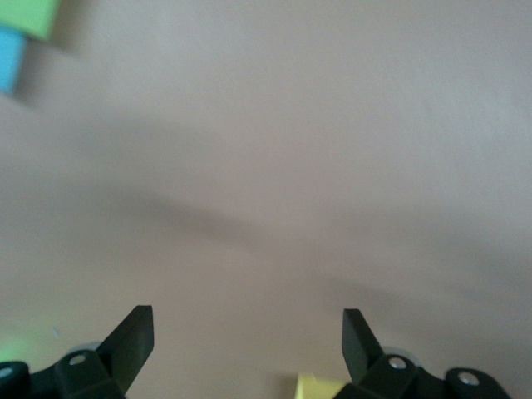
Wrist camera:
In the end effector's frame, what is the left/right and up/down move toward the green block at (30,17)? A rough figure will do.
left: 20 cm and up: 22 cm
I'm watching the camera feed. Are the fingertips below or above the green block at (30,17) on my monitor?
below
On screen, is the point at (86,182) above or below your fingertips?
above
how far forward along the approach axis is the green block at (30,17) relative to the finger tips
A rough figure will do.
roughly 14 cm
